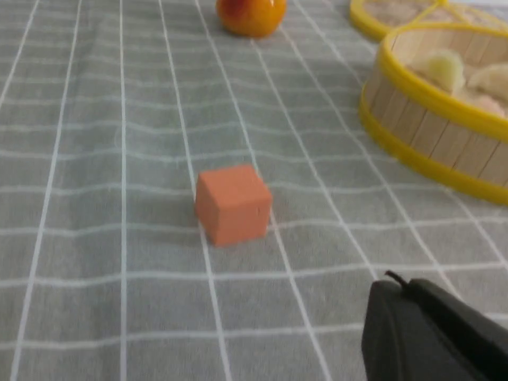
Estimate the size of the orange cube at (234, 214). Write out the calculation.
True size ≈ 4.6 cm
Edge pixels: (226, 168), (240, 241)
Apparent size = sqrt((240 - 226)^2 + (241 - 168)^2) = 74 px
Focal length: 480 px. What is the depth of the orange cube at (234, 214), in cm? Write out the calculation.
Distance = focal length * true size / apparent size = 480 * 4.6 / 74 = 29.8 cm
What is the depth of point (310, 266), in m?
0.29
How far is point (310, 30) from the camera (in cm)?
59.5
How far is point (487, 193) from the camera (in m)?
0.36
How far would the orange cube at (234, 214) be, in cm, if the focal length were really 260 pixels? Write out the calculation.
Distance = focal length * true size / apparent size = 260 * 4.6 / 74 = 16.2 cm
